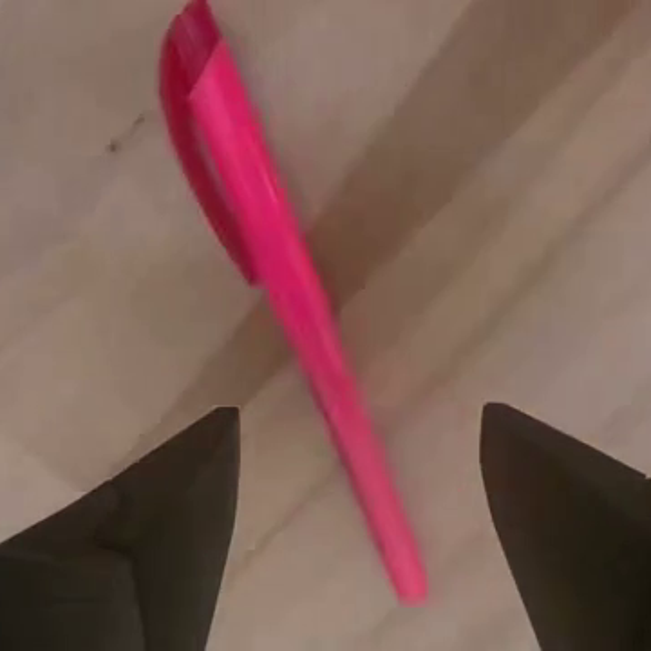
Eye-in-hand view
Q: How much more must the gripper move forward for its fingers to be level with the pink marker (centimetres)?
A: 2.7 centimeters
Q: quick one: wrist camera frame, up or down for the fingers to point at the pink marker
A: Up
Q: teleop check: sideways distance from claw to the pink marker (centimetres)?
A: Left by 2.9 centimeters
